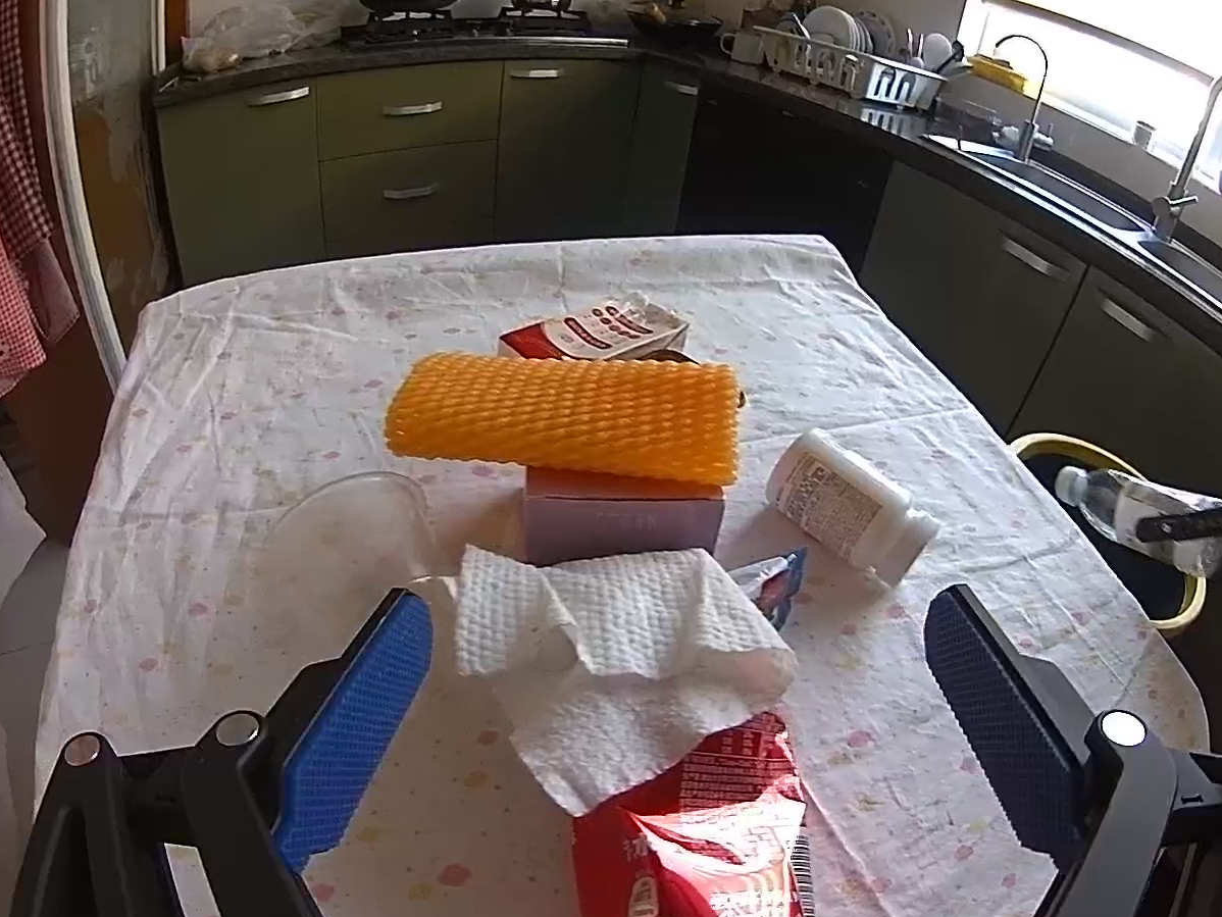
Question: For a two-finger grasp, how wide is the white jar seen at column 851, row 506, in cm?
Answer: Roughly 4.7 centimetres.

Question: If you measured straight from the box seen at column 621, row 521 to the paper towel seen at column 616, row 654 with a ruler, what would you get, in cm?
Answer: About 6.7 centimetres apart.

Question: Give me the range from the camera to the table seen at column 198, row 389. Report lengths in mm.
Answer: Depth: 323 millimetres.

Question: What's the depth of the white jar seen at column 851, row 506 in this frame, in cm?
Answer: It's roughly 28.8 centimetres from the lens.

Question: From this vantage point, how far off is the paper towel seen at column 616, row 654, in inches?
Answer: It's about 7.1 inches away.

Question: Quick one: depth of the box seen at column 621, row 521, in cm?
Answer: Roughly 24.0 centimetres.

